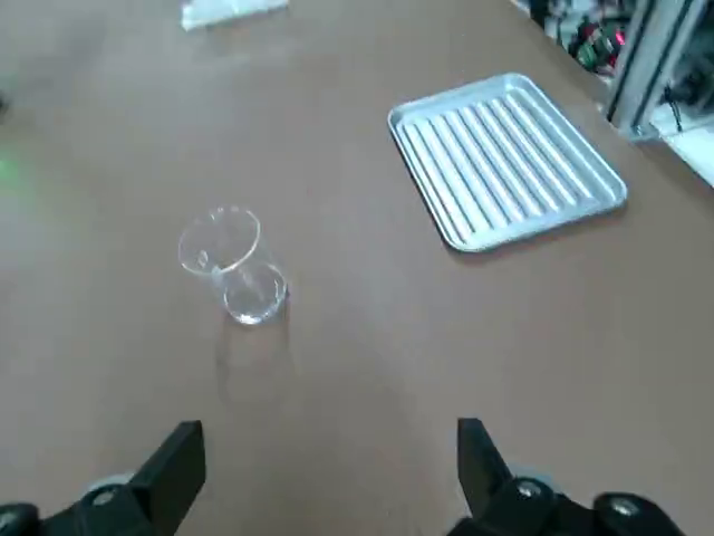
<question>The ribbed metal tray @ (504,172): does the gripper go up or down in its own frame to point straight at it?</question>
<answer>Up</answer>
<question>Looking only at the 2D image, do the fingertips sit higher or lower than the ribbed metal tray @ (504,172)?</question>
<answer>Lower</answer>
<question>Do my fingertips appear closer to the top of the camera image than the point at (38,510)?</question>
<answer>Yes</answer>
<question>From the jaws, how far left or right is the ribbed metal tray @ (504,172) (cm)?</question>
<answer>Right by 17.8 cm</answer>
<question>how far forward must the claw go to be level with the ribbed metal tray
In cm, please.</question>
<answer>36.4 cm</answer>
